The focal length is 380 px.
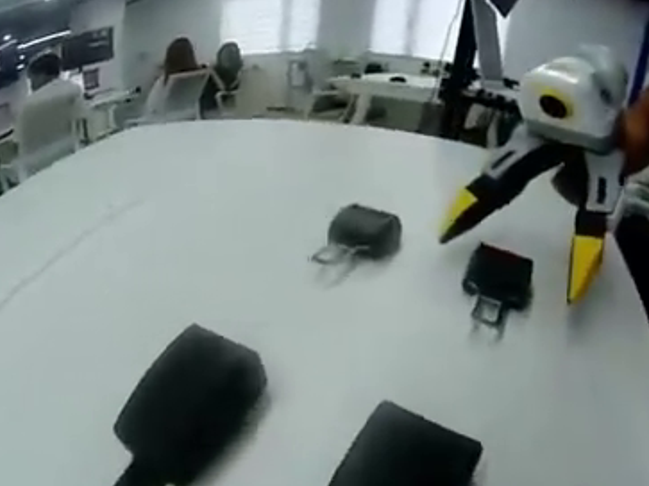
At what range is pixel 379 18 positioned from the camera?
3.935m

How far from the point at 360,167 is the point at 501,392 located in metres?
0.397

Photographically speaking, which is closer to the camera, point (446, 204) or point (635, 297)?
point (635, 297)

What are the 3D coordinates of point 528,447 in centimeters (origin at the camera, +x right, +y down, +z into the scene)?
(10.4, 10.2, 15.3)

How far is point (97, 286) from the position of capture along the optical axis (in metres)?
0.283

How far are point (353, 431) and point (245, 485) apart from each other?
0.060m

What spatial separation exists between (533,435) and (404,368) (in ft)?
0.273

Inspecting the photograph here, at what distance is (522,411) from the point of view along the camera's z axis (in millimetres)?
174

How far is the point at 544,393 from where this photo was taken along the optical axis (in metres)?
0.183

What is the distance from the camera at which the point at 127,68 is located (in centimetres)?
397.1

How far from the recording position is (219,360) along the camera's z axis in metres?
0.177

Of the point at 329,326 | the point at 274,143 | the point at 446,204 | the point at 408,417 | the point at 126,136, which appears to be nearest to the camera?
the point at 408,417

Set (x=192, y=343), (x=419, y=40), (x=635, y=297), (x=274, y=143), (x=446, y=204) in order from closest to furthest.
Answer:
(x=192, y=343), (x=635, y=297), (x=446, y=204), (x=274, y=143), (x=419, y=40)

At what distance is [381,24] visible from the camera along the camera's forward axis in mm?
3949

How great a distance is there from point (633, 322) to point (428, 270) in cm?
19.1

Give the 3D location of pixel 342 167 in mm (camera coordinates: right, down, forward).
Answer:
(23, -107, 526)

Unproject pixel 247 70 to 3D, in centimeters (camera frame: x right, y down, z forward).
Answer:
(-94.3, -207.0, 411.6)

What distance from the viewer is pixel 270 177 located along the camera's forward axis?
19.09 inches

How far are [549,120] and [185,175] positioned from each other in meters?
0.449

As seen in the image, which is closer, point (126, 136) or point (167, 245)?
point (167, 245)

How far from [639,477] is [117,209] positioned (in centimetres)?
55.1

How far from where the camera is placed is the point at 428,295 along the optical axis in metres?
0.266

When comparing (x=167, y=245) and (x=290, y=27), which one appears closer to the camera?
(x=167, y=245)
